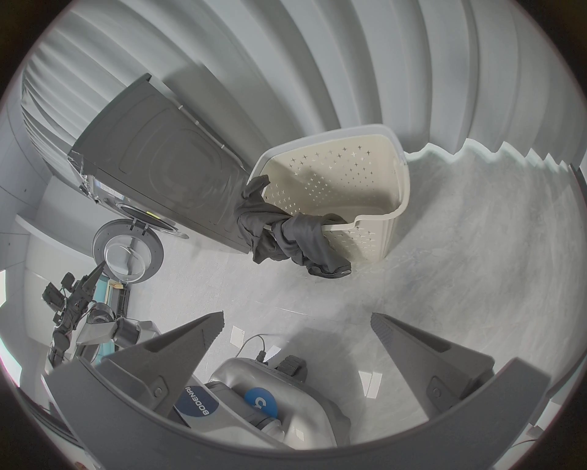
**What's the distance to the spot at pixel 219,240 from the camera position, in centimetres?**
64.7

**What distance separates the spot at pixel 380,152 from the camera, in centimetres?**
35.1

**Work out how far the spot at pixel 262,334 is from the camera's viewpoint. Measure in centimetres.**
62.1

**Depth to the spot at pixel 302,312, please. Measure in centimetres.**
57.8

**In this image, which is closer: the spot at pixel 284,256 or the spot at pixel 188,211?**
spot at pixel 284,256

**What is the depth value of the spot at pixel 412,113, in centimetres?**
42.7

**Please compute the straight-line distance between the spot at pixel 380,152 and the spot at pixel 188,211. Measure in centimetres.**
65.1

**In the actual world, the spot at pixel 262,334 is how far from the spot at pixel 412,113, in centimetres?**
110.1

